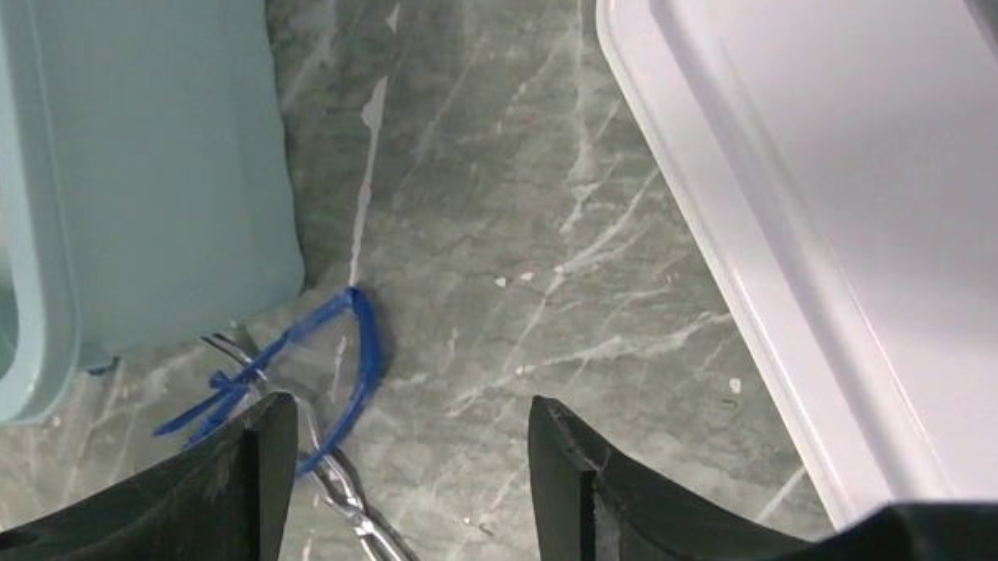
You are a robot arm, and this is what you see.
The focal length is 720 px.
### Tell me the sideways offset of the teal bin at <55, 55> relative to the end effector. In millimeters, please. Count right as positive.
-102

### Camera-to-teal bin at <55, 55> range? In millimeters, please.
199

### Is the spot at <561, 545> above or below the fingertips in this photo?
below

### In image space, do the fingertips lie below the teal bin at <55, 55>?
yes

